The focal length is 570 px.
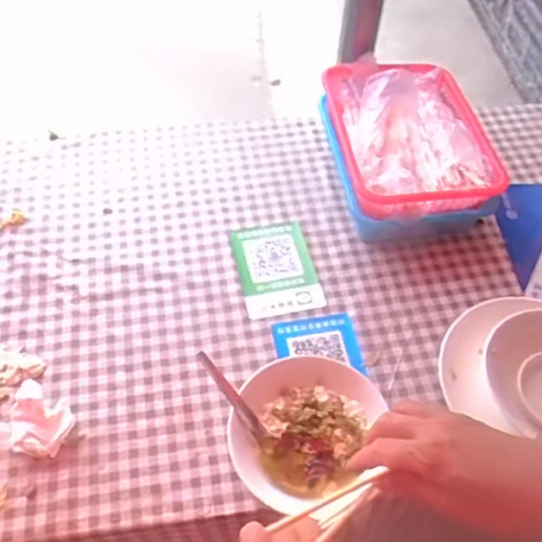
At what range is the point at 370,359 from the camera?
0.687m

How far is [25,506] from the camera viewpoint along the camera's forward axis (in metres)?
0.574

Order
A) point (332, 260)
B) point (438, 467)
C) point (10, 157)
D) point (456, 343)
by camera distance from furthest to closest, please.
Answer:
point (10, 157), point (332, 260), point (456, 343), point (438, 467)

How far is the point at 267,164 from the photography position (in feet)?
2.848

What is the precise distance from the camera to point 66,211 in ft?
2.601

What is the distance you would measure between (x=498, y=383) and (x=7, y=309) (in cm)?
58.4

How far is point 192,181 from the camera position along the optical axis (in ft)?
2.735

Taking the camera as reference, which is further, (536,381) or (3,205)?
(3,205)

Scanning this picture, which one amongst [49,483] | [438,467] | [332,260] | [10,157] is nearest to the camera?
[438,467]

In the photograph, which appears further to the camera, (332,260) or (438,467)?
(332,260)

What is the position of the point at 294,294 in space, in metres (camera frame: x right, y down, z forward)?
(0.030, 0.030, 0.733)

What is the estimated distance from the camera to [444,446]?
0.389m

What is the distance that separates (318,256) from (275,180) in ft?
0.493

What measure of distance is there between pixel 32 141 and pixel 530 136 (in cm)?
80.6

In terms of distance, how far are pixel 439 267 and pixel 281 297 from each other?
0.225 metres

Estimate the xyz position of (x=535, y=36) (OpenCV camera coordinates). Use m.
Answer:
(0.916, -0.811, 1.976)

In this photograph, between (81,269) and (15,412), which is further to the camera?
(81,269)

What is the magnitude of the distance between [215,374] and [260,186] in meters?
0.344

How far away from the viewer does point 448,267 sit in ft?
2.545

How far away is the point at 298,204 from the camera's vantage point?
82.1cm

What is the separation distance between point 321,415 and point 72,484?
0.266 meters

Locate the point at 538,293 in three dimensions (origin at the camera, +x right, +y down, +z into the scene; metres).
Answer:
(0.352, 0.029, 0.752)

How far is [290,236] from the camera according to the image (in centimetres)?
78.5
